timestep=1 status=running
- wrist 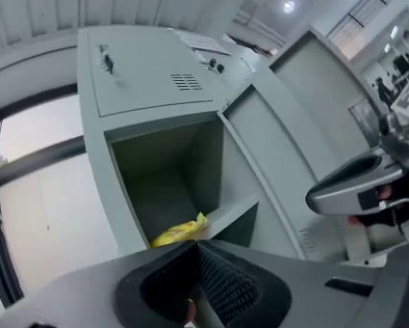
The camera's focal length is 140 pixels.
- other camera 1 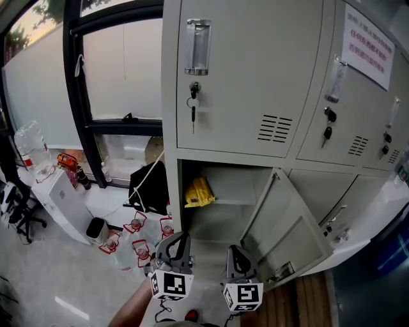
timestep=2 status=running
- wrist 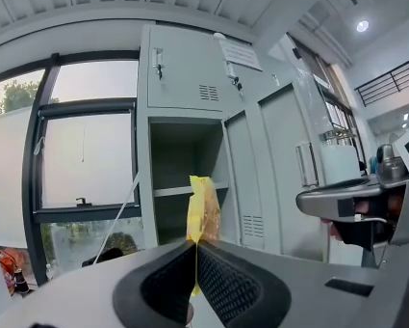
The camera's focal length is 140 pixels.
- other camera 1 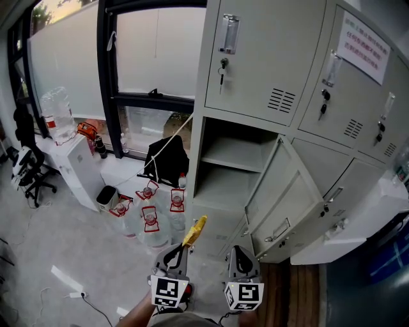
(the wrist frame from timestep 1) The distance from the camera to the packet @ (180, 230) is 208 millimeters.
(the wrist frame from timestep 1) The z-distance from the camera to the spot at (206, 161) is 461 millimeters.
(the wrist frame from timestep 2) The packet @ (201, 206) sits 122 millimeters from the camera.
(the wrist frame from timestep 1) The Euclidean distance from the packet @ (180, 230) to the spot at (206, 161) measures 280 millimeters.
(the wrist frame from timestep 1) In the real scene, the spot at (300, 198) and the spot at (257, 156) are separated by 119 millimeters, point to point.
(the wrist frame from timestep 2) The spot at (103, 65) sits 1096 millimeters from the camera.
